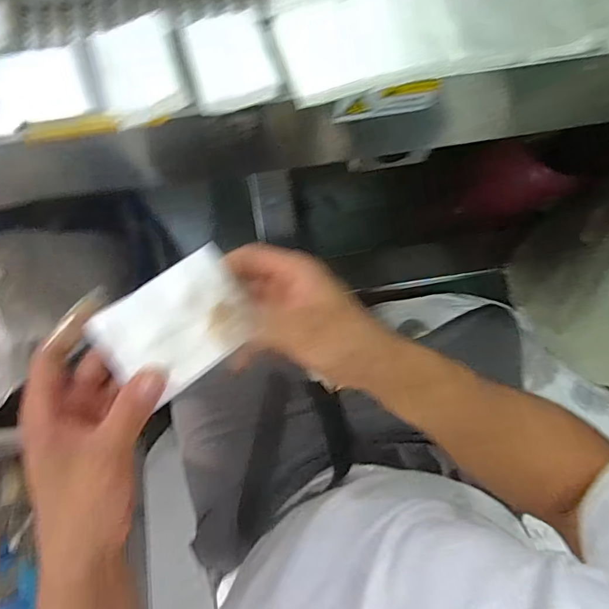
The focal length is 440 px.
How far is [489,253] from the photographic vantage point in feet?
4.554

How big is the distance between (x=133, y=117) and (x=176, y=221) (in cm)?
92.3

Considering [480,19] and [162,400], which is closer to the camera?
[162,400]

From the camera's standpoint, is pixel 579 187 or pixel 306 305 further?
pixel 579 187

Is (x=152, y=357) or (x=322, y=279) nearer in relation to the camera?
(x=152, y=357)

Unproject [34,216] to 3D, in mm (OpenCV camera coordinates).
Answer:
(-483, -157, 724)

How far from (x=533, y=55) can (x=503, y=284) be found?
92.7cm

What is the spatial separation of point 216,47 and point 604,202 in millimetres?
1023

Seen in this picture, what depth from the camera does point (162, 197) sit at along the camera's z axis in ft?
4.058

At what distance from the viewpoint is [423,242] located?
148.5 centimetres

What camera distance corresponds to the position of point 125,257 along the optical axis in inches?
35.24

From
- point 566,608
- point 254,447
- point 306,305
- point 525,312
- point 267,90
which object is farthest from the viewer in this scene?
point 525,312

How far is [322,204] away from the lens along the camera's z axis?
1498mm

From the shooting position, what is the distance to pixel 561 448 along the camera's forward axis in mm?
385

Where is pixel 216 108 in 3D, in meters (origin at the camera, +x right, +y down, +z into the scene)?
(-0.085, -0.188, 0.402)

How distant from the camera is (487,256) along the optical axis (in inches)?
55.06

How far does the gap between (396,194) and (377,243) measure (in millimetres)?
180

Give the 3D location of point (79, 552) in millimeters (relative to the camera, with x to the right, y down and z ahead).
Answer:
(-137, 150, 264)

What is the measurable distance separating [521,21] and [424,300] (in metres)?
1.087

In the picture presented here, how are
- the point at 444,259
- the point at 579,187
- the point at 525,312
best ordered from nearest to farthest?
1. the point at 579,187
2. the point at 525,312
3. the point at 444,259

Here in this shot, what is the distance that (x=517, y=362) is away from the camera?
802 millimetres

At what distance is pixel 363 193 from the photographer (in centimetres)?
146.9

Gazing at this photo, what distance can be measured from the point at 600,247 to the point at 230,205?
35.51 inches
